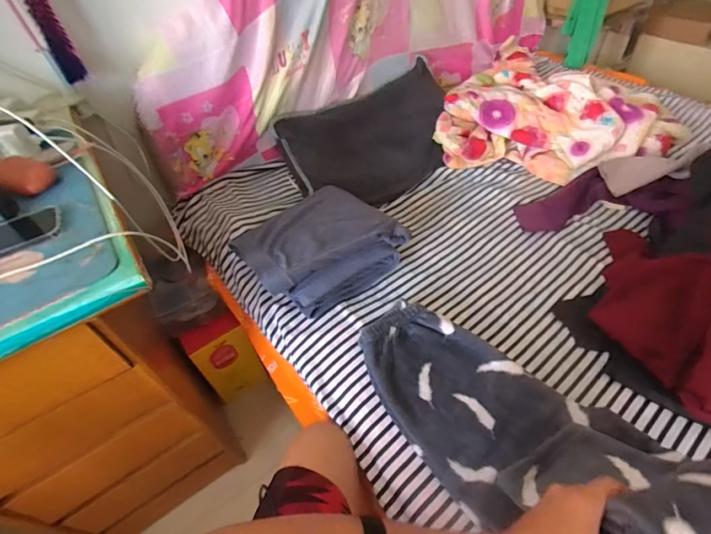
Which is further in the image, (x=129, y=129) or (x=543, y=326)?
(x=129, y=129)

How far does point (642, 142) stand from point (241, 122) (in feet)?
3.54

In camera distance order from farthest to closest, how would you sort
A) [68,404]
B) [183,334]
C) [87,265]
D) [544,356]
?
[183,334]
[544,356]
[68,404]
[87,265]

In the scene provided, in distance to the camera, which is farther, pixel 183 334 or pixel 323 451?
pixel 183 334

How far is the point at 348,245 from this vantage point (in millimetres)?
770

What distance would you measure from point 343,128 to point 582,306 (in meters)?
0.73

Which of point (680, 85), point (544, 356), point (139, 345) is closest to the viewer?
point (544, 356)

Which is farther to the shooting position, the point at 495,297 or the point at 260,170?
the point at 260,170

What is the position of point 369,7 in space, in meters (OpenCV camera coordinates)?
(0.039, -0.722, 1.056)

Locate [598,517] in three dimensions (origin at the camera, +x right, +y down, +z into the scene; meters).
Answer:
(0.216, 0.223, 0.338)

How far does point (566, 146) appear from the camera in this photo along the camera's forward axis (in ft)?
3.44

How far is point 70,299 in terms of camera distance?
17.81 inches

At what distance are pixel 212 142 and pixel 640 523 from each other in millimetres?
1065

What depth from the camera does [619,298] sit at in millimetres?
715

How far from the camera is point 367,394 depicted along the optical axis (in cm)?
67.2

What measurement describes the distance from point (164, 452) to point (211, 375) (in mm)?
241

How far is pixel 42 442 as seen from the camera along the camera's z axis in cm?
59.5

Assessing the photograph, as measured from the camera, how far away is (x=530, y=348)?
0.73 m

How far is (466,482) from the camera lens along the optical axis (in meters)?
0.56

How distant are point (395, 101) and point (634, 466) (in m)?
1.04

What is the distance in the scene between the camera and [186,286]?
3.231 ft

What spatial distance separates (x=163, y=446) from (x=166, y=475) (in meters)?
0.11

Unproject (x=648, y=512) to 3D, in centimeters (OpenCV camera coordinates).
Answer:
(24.2, 20.2, 31.2)
